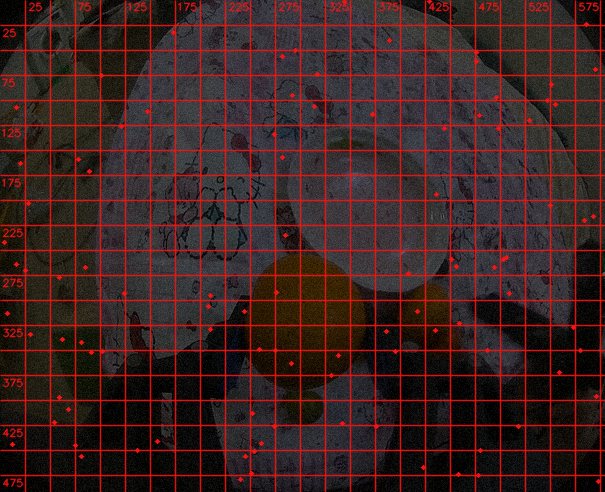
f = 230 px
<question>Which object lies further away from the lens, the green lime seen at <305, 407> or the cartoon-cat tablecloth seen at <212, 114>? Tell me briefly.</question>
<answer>My answer is the cartoon-cat tablecloth.</answer>
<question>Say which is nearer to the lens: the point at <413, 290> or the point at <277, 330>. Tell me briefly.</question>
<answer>The point at <277, 330> is in front.</answer>
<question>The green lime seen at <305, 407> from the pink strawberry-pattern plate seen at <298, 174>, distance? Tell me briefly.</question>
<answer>I'd say 0.208 meters.</answer>
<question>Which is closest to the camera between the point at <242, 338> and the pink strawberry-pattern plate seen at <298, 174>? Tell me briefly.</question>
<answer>I'd say the point at <242, 338>.</answer>
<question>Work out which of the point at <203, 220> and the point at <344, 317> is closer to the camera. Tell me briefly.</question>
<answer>The point at <344, 317>, it seems.</answer>
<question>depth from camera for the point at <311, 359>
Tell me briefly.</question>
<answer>About 0.075 meters.</answer>
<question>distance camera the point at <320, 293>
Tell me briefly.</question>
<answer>Roughly 0.083 meters.</answer>
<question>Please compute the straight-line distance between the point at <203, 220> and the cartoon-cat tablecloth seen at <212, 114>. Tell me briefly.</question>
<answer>roughly 0.122 meters</answer>
